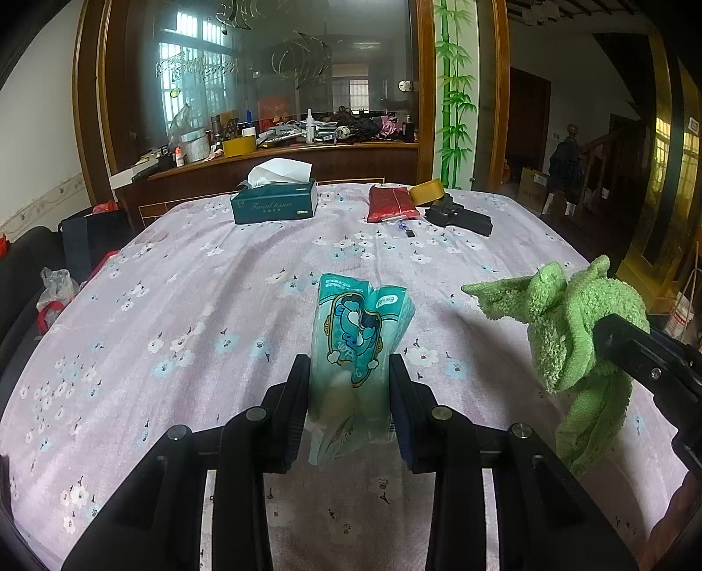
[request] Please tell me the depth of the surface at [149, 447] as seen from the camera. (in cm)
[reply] 13.2 centimeters.
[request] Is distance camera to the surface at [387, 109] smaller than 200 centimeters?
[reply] Yep.
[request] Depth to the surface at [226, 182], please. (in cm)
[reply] 72.5 centimeters.
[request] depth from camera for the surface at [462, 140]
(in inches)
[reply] 31.4 inches.
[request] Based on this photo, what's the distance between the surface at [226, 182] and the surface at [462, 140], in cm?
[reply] 81.4 centimeters.
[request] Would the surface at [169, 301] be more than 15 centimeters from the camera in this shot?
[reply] Yep.
